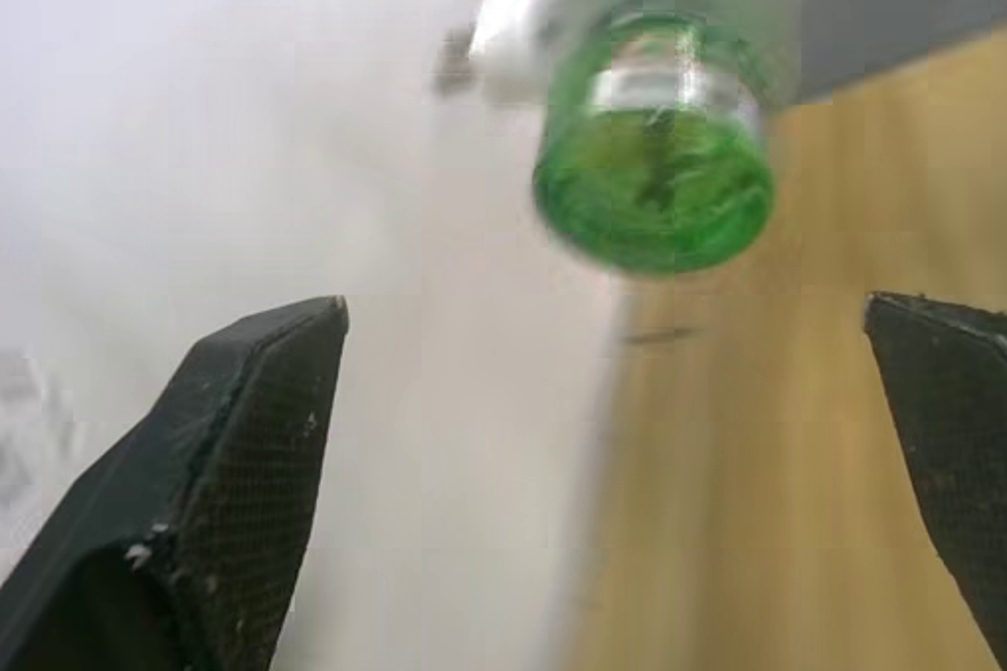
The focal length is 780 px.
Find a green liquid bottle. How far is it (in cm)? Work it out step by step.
Location: (655, 183)
Opposite edges: (654, 16), (654, 274)
Apparent size = 274 - 16 = 258 px
Real size: about 4.3 cm
Distance from the camera = focal length * real size / apparent size = 780 * 4.3 / 258 = 13.0 cm
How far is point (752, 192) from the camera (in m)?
0.123
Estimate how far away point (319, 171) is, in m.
0.293
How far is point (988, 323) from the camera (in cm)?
8.1
